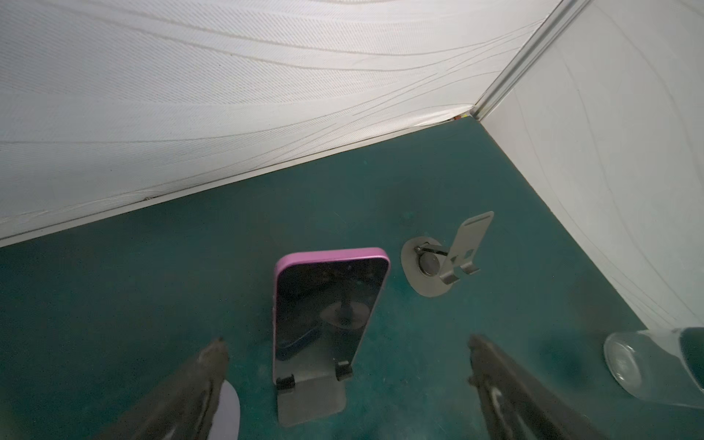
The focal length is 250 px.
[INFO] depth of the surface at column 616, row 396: 35.9 centimetres
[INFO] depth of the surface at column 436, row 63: 37.9 centimetres
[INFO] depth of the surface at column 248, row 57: 22.7 centimetres
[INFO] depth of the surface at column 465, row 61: 41.2 centimetres
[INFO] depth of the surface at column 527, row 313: 38.0 centimetres
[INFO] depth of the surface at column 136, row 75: 19.5 centimetres
